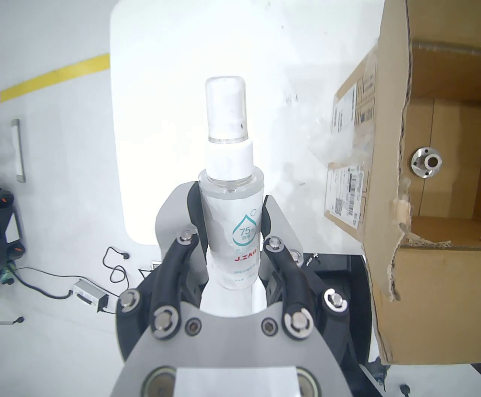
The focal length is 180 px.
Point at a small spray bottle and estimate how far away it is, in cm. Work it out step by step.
Position in the image: (231, 184)
Opposite edges: (199, 184), (263, 181)
Size in pixels = sqrt((263 - 199)^2 + (184 - 181)^2) = 64 px
Actual size: about 3.8 cm
Distance from the camera = focal length * actual size / size in pixels = 180 * 3.8 / 64 = 10.7 cm
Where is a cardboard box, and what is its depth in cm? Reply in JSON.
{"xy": [418, 229], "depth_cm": 26.5}
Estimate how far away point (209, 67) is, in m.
0.324
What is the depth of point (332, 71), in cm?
29.8
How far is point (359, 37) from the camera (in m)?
0.280
